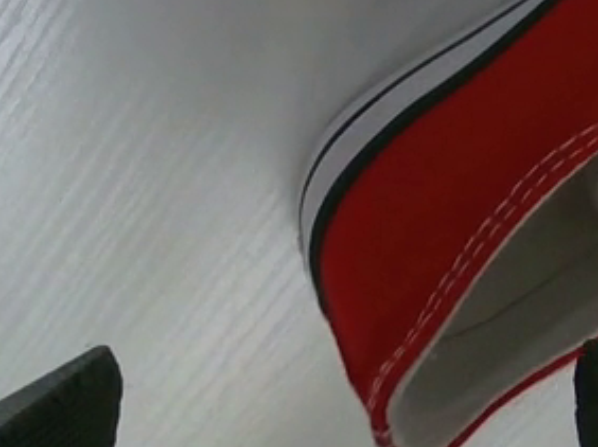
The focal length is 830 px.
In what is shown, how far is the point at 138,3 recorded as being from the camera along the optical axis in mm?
181

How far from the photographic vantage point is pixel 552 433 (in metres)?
0.243

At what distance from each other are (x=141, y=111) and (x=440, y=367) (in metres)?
0.089

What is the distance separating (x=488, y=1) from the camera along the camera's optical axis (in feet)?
0.620

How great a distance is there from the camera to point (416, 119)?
0.548ft

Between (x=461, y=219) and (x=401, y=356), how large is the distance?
1.04 inches

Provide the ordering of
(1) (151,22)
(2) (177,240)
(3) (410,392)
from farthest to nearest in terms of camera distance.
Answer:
(2) (177,240) → (1) (151,22) → (3) (410,392)

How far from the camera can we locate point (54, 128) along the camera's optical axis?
0.621 feet

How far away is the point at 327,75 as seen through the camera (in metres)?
0.192

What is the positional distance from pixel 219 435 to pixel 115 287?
5.4 centimetres

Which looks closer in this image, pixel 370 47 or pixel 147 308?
pixel 370 47

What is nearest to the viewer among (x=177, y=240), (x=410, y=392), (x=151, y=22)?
(x=410, y=392)

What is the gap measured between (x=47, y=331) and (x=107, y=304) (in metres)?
0.017

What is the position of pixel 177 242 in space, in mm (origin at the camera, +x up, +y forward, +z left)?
(-5, 204, 29)

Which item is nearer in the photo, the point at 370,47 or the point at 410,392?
the point at 410,392

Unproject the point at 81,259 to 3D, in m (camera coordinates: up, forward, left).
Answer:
(-0.009, 0.203, 0.052)

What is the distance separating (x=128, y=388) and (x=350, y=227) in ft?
0.288

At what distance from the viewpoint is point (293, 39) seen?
0.188 meters

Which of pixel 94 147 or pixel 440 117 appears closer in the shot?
pixel 440 117

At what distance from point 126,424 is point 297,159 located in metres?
0.087

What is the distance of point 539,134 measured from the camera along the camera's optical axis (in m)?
0.144

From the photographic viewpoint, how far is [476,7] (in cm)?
18.9

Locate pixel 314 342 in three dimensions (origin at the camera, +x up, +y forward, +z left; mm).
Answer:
(-32, 220, -4)
